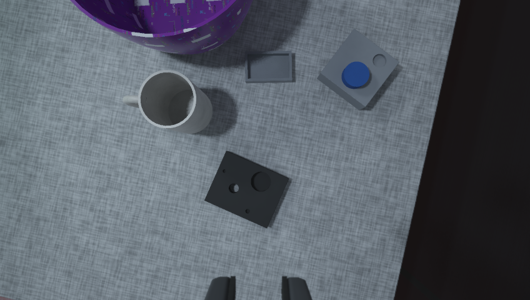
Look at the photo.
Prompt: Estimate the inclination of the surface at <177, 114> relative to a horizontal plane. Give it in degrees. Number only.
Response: 0

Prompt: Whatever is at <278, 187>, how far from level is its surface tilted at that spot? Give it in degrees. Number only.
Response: 0

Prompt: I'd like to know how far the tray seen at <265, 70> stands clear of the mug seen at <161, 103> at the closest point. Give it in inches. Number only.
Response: 2.4

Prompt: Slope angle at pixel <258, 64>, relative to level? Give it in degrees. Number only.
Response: 0

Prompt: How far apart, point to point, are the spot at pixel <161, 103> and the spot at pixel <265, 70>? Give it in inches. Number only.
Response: 6.3

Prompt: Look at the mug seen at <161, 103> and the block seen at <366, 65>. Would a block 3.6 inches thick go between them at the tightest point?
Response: yes

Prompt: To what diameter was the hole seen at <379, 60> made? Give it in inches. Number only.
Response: 0.8

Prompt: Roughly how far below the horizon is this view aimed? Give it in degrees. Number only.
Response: 89

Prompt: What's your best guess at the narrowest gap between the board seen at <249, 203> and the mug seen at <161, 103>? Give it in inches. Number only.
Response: 2.0

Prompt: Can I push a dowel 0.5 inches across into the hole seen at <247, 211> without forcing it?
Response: no

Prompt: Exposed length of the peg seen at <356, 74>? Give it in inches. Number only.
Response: 0.6

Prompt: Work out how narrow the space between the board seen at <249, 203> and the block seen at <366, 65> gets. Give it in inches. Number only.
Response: 5.8

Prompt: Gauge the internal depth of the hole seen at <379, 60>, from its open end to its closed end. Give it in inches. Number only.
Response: 0.2

